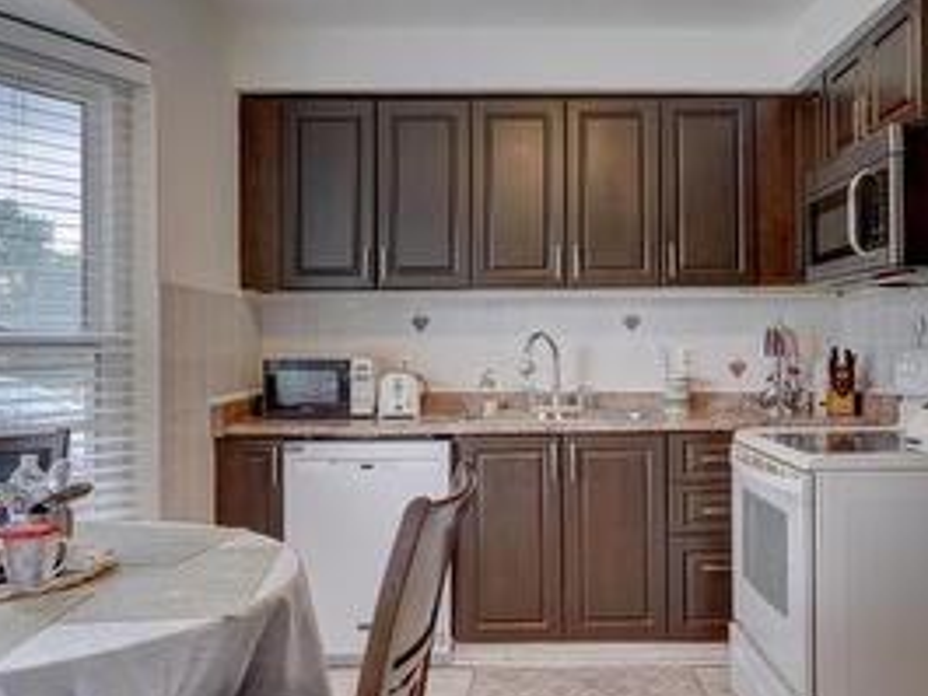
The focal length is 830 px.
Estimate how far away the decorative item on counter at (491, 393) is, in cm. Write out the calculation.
Edge pixels: (487, 368), (491, 418)
Real span ≈ 21.5 cm
Span in the image = √((491 - 487)² + (418 - 368)²) = 50 px
Depth = focal length × real span / span in the image = 830 × 21.5 / 50 = 356.9 cm
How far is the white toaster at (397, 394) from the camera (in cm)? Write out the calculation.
Edge pixels: (400, 368), (400, 420)
Real span ≈ 21.4 cm
Span in the image = 420 - 368 = 52 px
Depth = focal length × real span / span in the image = 830 × 21.4 / 52 = 341.6 cm
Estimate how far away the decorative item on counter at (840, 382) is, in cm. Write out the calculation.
Edge pixels: (845, 346), (841, 418)
Real span ≈ 28.4 cm
Span in the image = √((845 - 841)² + (418 - 346)²) = 72 px
Depth = focal length × real span / span in the image = 830 × 28.4 / 72 = 327.4 cm
